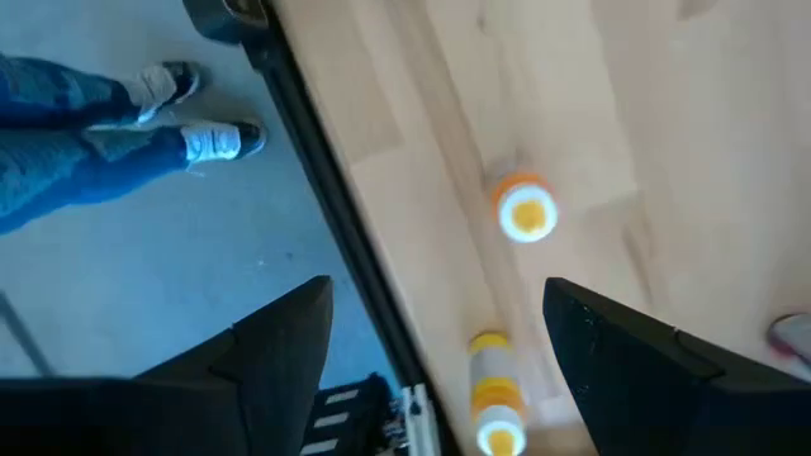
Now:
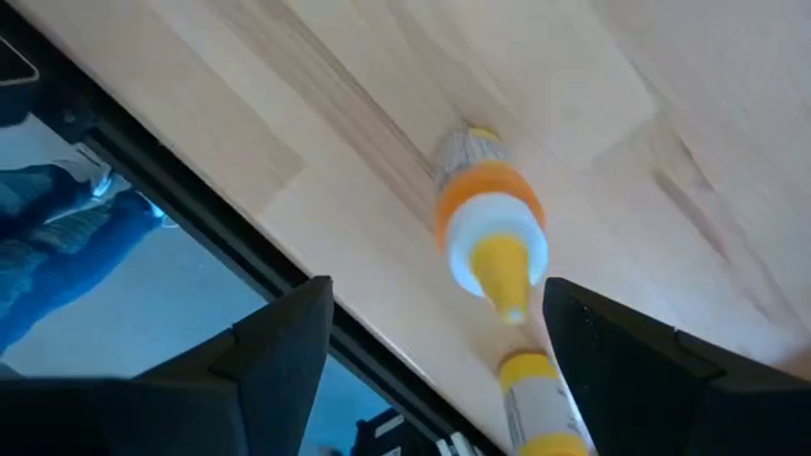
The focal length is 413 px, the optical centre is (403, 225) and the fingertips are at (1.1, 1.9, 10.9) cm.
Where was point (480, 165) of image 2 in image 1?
[517, 182]
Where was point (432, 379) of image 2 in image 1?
[422, 339]
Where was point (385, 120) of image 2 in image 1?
[468, 134]
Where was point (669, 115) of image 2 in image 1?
[644, 197]
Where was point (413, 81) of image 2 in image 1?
[495, 115]
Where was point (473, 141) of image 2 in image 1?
[517, 167]
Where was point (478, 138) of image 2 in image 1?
[521, 167]
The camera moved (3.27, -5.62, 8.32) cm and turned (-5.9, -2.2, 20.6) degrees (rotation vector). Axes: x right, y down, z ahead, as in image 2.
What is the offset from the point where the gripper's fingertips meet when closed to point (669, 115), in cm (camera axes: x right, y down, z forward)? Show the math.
Match in image 1: (644, 197)
Lens distortion: small
Without the rotation = (644, 197) rotated by (5.9, 2.2, -20.6) degrees = (637, 63)
Disparity in y = 63 − 115 = -52 px
Pixels from centre = 63 − 225 = -162 px
Depth = (focal length × move down − pixels from centre × move ahead) ÷ disparity = (413 × (-5.62) − (-162) × 8.32) ÷ (-52) = (-2321.06 − (-1347.84)) ÷ (-52) = -973.22 ÷ (-52) = 18.7 cm
Right of the camera ≈ 12.2 cm
Down from the camera ≈ -5.0 cm
From the fingertips = (right, down, depth) − fingertips = (12.2, -5.0, 18.7) − (1.1, 1.9, 10.9) = (11.1, -6.9, 7.8) cm
Is that point where the fingertips would close? no
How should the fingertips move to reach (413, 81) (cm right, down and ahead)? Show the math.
Match in image 1: (495, 115)
Lens distortion: small
Without the rotation = (495, 115) rotated by (5.9, 2.2, -20.6) degrees = (461, 38)
Disparity in x = 461 − 413 = 48 px
Pixels from centre = 461 − 403 = 58 px
Depth = (focal length × move right − pixels from centre × move ahead) ÷ disparity = (413 × 3.27 − 58 × 8.32) ÷ 48 = (1350.51 − 482.56) ÷ 48 = 867.95 ÷ 48 = 18.1 cm
Right of the camera = (x − centre x) × depth ÷ focal length = (413 − 403) × 18.1 ÷ 413 = 0.4 cm
Down from the camera = (y − centre y) × depth ÷ focal length = (81 − 225) × 18.1 ÷ 413 = -6.3 cm
From the fingertips = (right, down, depth) − fingertips = (0.4, -6.3, 18.1) − (1.1, 1.9, 10.9) = (-0.7, -8.2, 7.2) cm
Is that point where the fingertips would close? no
